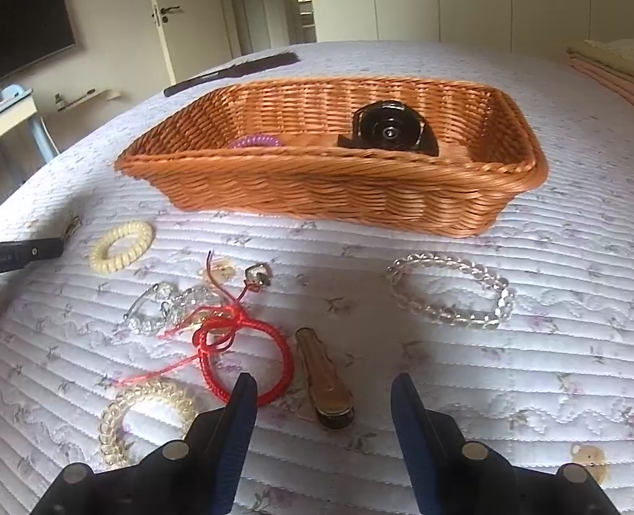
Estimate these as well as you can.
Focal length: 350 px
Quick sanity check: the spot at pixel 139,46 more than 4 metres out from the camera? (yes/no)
No.
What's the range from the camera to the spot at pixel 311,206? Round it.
The depth is 22 centimetres.
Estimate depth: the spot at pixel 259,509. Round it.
About 10 centimetres.
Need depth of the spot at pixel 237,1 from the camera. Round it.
The camera is 303 centimetres from the spot at pixel 237,1.
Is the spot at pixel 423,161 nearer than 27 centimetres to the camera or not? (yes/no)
Yes.
